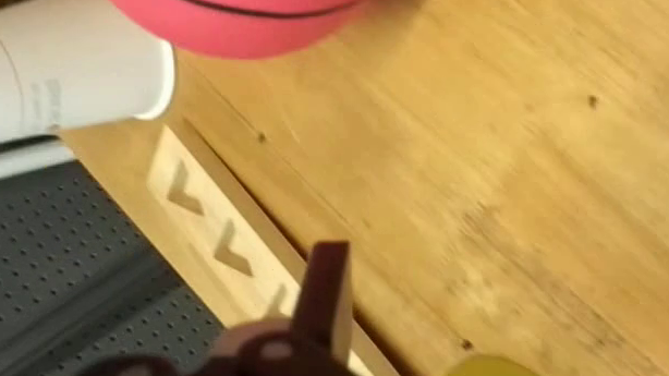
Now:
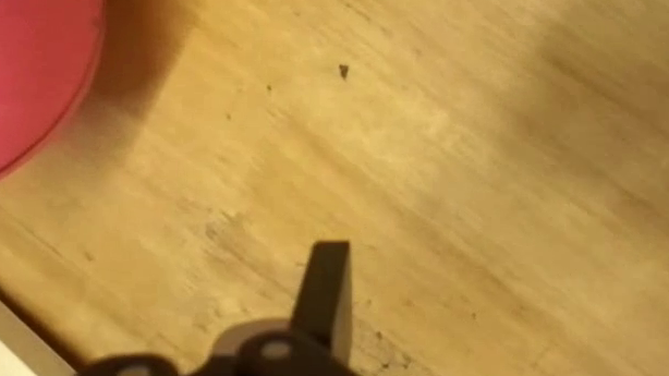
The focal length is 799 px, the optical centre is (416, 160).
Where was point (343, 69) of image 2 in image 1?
[592, 99]
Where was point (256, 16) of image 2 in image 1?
[525, 51]
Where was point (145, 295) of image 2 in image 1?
[407, 260]
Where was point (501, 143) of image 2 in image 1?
out of view
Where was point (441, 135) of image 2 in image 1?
out of view
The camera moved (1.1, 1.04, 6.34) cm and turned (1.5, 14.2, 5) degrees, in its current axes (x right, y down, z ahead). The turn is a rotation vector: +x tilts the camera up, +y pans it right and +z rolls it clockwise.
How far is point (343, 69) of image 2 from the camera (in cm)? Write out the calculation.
In image 1: (592, 99)
Lens distortion: small
Corrected for the turn = (592, 99) rotated by (-1.5, -14.2, -5) degrees = (386, 115)
Parallax in y = 115 − 69 = 46 px
Pixels from centre = 115 − 160 = -45 px
Depth = (focal length × move down − pixels from centre × move ahead) ÷ parallax = (799 × 1.04 − (-45) × 6.34) ÷ 46 = (830.96 − (-285.3)) ÷ 46 = 1116.26 ÷ 46 = 24.3 cm
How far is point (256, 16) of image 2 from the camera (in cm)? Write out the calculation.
In image 1: (525, 51)
Lens distortion: small
Corrected for the turn = (525, 51) rotated by (-1.5, -14.2, -5) degrees = (317, 72)
Parallax in x = 317 − 256 = 61 px
Pixels from centre = 317 − 416 = -99 px
Depth = (focal length × move right − pixels from centre × move ahead) ÷ parallax = (799 × 1.1 − (-99) × 6.34) ÷ 61 = (878.9 − (-627.66)) ÷ 61 = 1506.56 ÷ 61 = 24.7 cm
